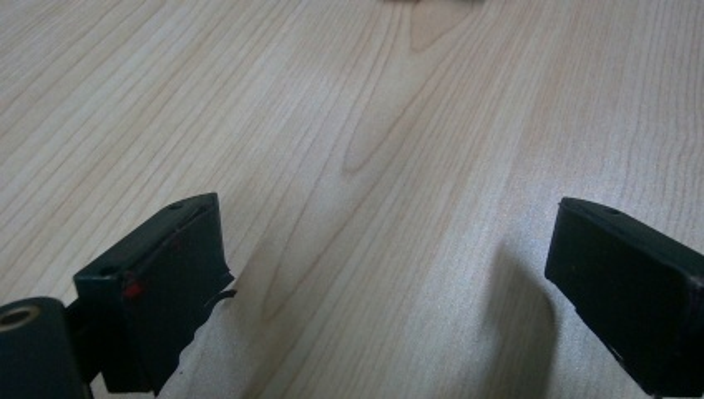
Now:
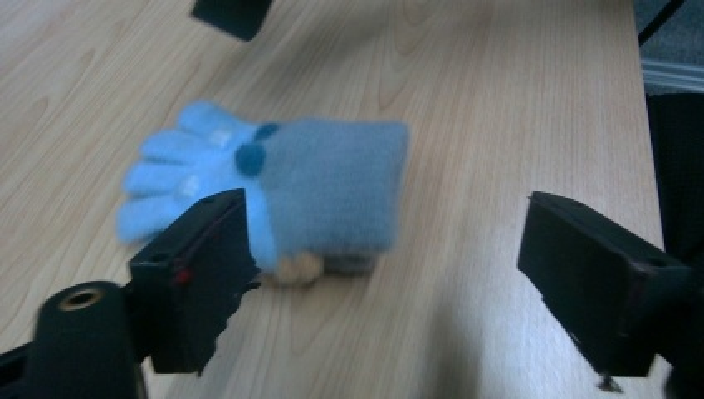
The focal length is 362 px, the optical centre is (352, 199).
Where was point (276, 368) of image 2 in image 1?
[394, 59]
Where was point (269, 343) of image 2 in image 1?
[387, 42]
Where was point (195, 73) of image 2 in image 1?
out of view
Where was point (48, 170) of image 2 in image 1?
out of view
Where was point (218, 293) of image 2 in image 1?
on the gripper
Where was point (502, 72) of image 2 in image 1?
out of view
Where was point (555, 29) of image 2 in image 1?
out of view
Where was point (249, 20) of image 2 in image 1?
moved
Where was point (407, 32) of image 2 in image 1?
out of view
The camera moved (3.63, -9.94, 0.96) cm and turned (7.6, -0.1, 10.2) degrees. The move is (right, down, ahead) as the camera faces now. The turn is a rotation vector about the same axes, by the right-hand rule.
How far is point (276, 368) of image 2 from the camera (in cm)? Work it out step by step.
Match in image 1: (394, 59)
Lens distortion: small
Corrected for the turn = (394, 59) rotated by (-7.6, 0.1, -10.2) degrees = (373, 107)
Disparity in y = 107 - 368 = -261 px
Pixels from centre = 107 - 199 = -92 px
Depth = (focal length * move down - pixels from centre * move ahead) / disparity = (362 * (-9.94) - (-92) * 0.96) / (-261) = (-3598.28 - (-88.32)) / (-261) = -3509.96 / (-261) = 13.4 cm
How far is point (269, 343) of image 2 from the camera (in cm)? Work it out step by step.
Match in image 1: (387, 42)
Lens distortion: small
Corrected for the turn = (387, 42) rotated by (-7.6, 0.1, -10.2) degrees = (363, 92)
Disparity in y = 92 - 343 = -251 px
Pixels from centre = 92 - 199 = -107 px
Depth = (focal length * move down - pixels from centre * move ahead) / disparity = (362 * (-9.94) - (-107) * 0.96) / (-251) = (-3598.28 - (-102.72)) / (-251) = -3495.56 / (-251) = 13.9 cm
